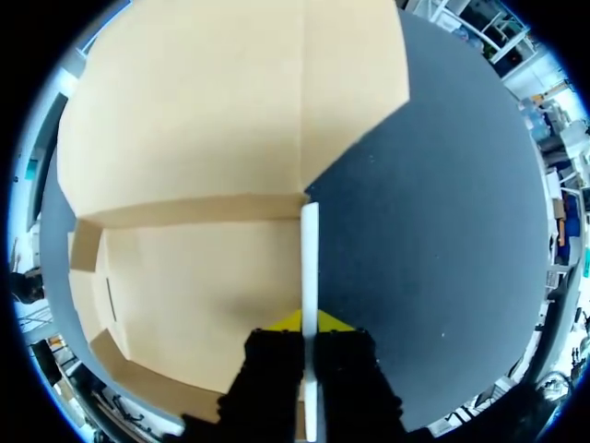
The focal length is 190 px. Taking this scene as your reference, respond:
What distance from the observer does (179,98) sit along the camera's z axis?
0.097m

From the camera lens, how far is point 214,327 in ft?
0.339

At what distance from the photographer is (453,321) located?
0.117m

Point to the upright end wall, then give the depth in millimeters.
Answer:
(310,249), 74 millimeters

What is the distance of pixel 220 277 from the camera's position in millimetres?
104

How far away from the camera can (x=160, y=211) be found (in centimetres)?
9.6

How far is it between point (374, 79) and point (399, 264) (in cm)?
14.0

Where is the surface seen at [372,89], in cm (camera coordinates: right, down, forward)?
(4.7, -10.9, 10.6)

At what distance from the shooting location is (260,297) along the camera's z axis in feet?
0.344

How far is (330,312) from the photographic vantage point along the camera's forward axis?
0.367ft

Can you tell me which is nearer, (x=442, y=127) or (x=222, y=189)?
(x=222, y=189)

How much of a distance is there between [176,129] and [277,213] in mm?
100

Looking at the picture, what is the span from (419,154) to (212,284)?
168 mm

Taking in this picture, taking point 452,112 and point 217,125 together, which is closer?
point 217,125

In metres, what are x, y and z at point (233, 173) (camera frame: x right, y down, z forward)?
(-0.043, -0.036, 0.100)

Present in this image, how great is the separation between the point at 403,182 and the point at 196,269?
0.145m

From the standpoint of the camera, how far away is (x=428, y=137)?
118 mm

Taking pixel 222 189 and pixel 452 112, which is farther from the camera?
pixel 452 112
